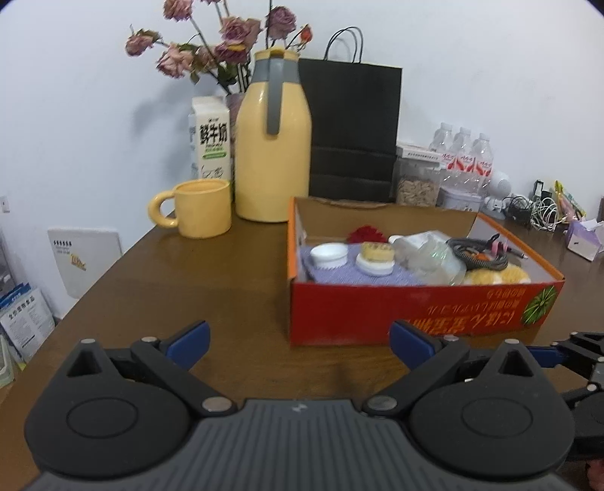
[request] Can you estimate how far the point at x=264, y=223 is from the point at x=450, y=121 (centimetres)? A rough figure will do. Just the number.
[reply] 57
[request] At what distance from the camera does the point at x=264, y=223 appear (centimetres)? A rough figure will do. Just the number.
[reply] 50
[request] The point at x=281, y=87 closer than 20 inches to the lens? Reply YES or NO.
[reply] YES
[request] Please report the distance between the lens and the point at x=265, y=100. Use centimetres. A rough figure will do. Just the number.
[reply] 41
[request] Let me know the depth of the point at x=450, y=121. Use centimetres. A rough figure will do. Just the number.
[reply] 62
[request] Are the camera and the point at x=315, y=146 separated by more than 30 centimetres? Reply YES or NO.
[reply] YES
